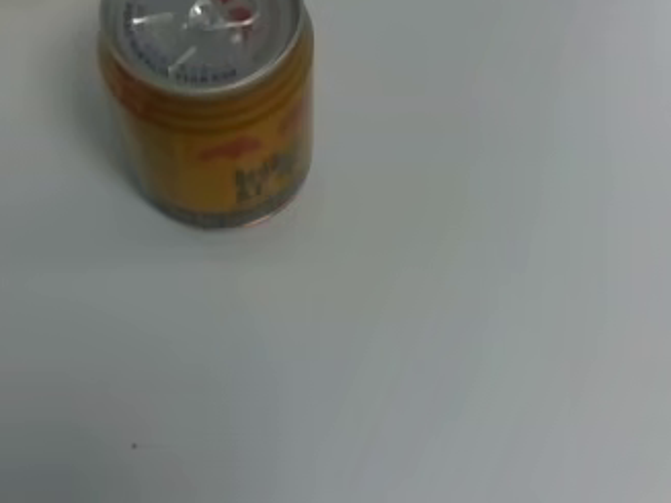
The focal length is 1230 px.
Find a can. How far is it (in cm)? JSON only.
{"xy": [204, 50], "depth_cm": 35.8}
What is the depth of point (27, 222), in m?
0.424
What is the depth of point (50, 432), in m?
0.392
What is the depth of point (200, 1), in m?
0.365
